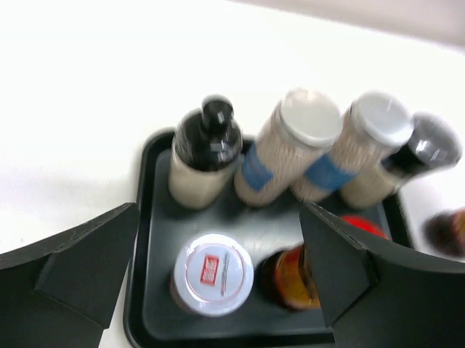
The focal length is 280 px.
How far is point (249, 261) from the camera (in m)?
0.22
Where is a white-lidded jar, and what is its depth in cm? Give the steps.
Pixel: (212, 274)
Opposite edges: (202, 314), (224, 235)
Span in pixels = sqrt((224 - 202)**2 + (314 - 235)**2) = 82 px
Physical span ~ 6.0 cm
Depth = focal length * physical span / span in pixels = 280 * 6.0 / 82 = 20.5 cm
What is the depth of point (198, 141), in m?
0.23
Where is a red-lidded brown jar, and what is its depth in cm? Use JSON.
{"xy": [295, 275], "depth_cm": 23.9}
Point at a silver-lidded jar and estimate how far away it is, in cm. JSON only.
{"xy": [407, 163], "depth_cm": 28.8}
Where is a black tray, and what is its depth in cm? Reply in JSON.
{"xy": [154, 239], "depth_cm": 30.5}
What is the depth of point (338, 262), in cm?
9.8
